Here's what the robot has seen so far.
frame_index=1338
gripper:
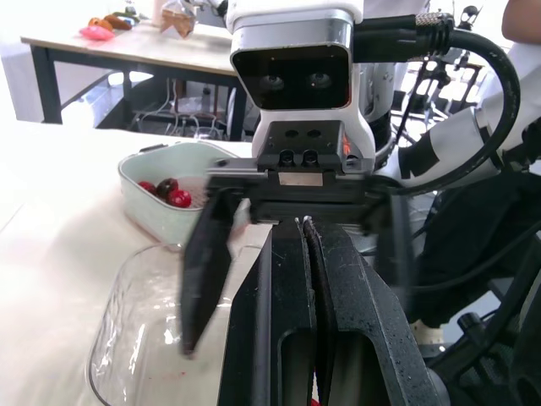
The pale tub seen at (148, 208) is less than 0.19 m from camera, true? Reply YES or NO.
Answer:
NO
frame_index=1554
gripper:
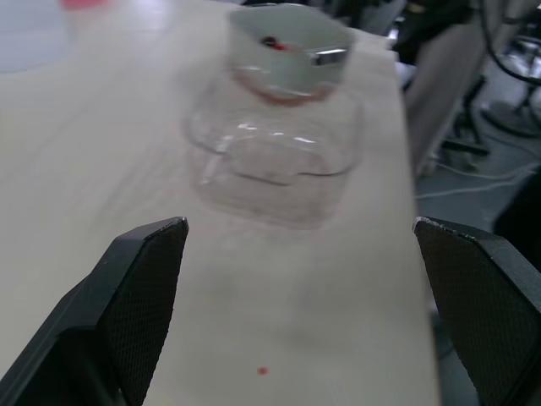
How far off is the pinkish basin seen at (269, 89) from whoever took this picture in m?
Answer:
0.422
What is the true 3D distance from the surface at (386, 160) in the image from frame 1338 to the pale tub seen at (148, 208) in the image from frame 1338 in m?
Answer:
0.252
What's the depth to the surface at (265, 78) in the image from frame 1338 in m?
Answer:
0.129
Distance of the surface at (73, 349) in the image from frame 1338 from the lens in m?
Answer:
0.274
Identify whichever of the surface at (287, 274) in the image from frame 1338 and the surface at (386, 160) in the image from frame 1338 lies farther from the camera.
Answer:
surface at (386, 160) in the image from frame 1338
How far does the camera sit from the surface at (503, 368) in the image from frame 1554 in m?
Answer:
0.064
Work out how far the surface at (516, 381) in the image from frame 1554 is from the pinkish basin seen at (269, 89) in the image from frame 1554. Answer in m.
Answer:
0.406
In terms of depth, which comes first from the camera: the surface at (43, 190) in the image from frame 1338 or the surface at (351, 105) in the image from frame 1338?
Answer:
surface at (351, 105) in the image from frame 1338
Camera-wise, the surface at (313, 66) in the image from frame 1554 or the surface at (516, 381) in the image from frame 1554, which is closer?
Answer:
surface at (516, 381) in the image from frame 1554
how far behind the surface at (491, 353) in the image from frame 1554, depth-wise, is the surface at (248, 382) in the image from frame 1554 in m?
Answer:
0.140
